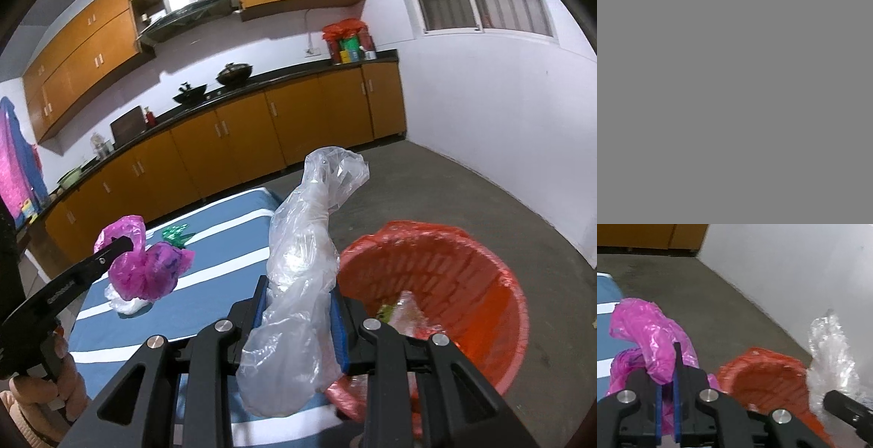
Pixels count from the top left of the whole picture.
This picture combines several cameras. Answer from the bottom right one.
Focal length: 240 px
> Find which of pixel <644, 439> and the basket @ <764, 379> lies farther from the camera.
the basket @ <764, 379>
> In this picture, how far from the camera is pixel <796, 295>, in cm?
161.9 cm
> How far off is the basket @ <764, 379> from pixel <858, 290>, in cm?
116.7 cm
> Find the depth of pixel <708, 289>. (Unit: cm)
177.3 cm
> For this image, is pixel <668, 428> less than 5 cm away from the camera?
no
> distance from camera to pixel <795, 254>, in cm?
155.9 cm
